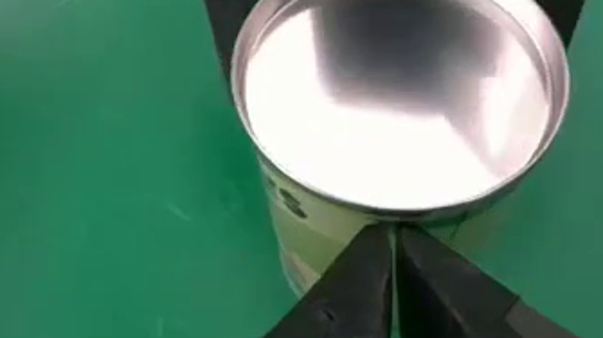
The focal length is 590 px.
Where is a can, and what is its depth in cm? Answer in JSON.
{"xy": [400, 78], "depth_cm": 11.7}
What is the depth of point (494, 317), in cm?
6.9
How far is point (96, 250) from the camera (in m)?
0.197
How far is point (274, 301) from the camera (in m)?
0.187
